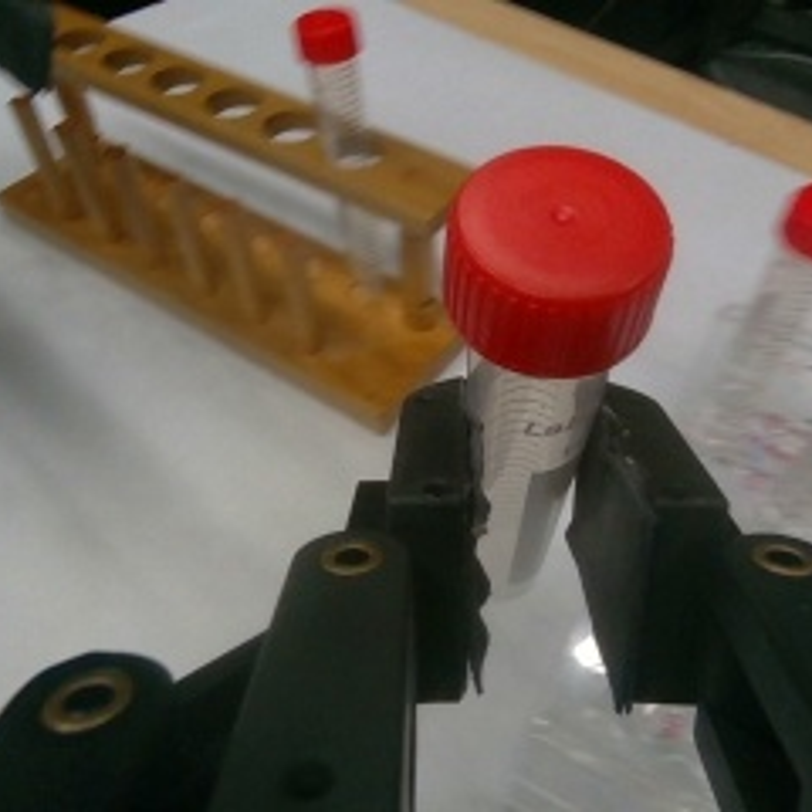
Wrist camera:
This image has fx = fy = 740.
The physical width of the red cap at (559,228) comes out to 1.6 cm.
